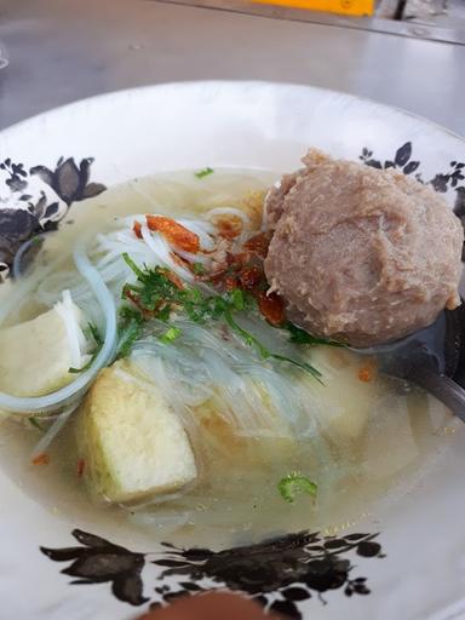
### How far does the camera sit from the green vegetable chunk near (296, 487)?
26.7 cm

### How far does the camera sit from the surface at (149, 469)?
25.7 cm

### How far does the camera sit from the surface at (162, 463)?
26.0 cm

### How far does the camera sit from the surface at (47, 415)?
27.6 cm

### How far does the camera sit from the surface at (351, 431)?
28.3 cm

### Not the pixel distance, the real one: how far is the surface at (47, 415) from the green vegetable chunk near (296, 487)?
7.5 cm

